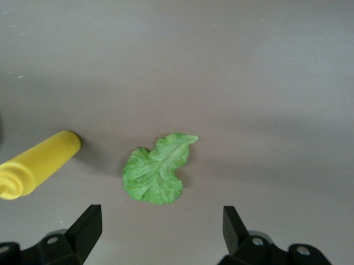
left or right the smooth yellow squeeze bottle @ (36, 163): left
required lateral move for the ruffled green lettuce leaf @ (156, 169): left
